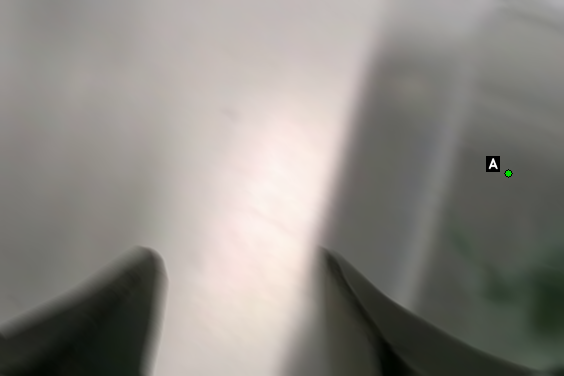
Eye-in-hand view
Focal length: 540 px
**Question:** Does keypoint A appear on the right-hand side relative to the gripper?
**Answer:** Yes.

